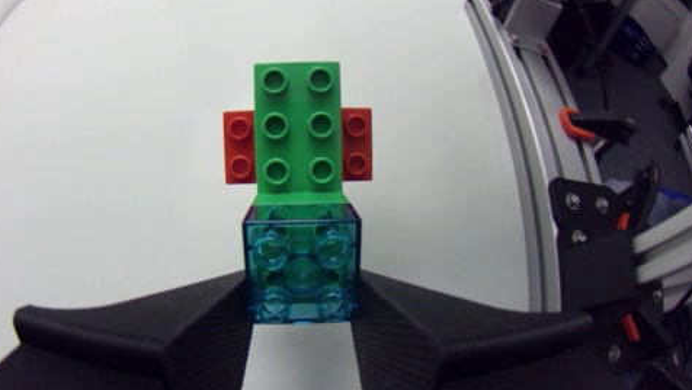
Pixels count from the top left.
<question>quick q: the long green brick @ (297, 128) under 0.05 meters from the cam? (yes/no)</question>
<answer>no</answer>
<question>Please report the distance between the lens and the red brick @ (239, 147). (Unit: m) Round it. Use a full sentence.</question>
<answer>Seen from the camera, the red brick @ (239, 147) lies at a depth of 0.13 meters.</answer>
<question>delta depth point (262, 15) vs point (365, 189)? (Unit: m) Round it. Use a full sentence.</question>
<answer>Point (262, 15) is more remote from the camera than point (365, 189) by 0.07 meters.</answer>
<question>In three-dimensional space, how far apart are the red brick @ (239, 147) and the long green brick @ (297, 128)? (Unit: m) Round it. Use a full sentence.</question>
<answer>The segment joining the red brick @ (239, 147) and the long green brick @ (297, 128) has a length of 0.03 meters.</answer>
